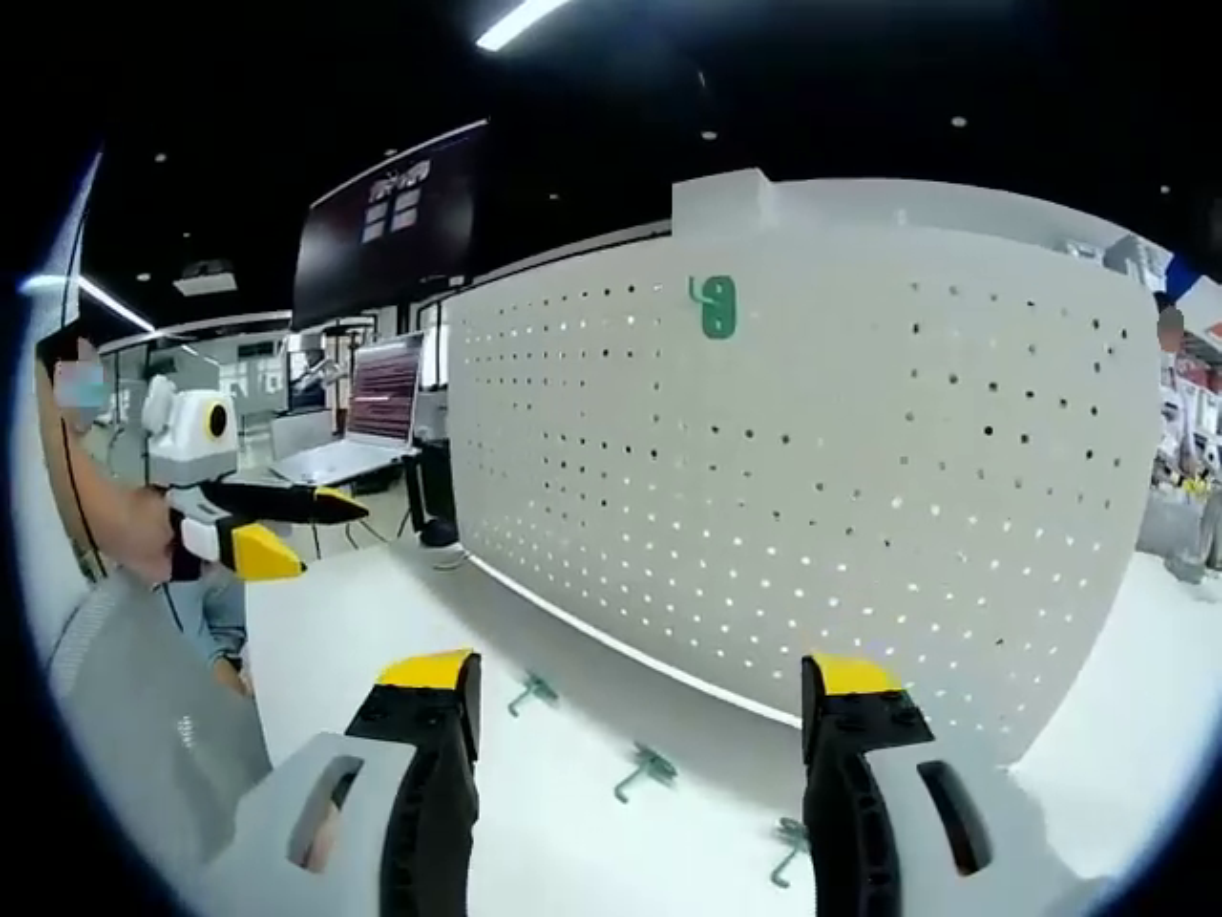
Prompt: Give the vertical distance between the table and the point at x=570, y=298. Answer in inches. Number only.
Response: 13.2

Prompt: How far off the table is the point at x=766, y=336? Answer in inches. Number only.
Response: 11.6

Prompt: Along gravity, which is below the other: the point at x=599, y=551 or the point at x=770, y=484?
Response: point at x=599, y=551

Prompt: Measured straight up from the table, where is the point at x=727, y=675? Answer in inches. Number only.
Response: 1.0

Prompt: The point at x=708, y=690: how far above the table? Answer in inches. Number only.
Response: 0.0

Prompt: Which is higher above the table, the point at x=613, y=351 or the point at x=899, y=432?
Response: point at x=613, y=351

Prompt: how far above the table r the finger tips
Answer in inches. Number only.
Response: 7.3

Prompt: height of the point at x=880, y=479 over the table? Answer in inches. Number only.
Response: 8.5

